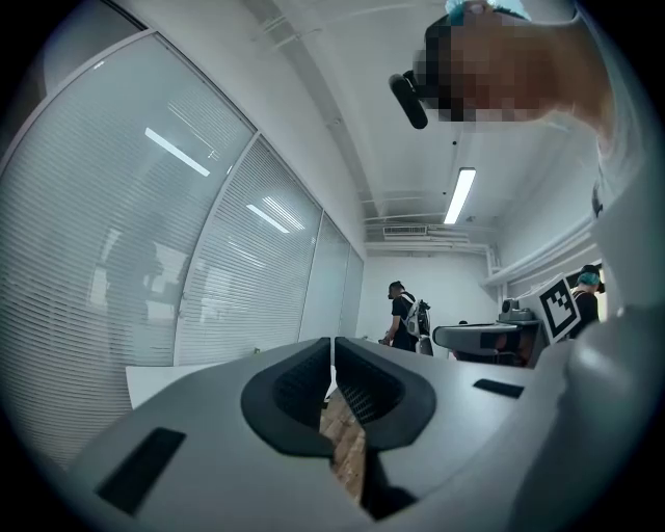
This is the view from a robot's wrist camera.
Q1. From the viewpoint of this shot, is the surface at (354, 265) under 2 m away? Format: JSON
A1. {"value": false}

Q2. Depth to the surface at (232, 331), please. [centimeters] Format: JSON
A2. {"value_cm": 85.3}

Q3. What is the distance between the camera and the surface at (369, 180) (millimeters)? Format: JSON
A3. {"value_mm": 2476}

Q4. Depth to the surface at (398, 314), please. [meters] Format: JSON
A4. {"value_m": 1.790}

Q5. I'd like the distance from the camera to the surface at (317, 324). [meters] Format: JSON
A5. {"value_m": 1.814}

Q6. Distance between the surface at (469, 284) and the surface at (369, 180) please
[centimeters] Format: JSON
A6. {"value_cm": 322.3}

